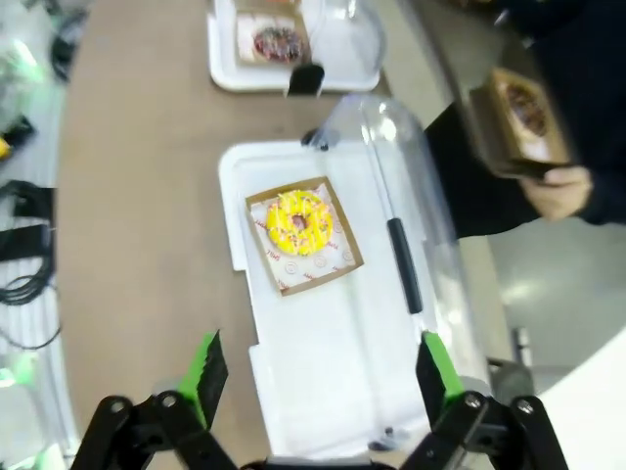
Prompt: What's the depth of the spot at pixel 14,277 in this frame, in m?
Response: around 0.482 m

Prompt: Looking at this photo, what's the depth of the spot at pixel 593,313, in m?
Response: around 2.033 m

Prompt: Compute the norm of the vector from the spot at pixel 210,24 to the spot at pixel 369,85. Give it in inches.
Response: around 12.2 in

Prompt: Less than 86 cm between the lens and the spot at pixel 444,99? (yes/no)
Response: no

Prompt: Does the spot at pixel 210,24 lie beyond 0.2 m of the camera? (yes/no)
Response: yes

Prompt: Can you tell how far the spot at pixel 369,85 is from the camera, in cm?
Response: around 59.5 cm

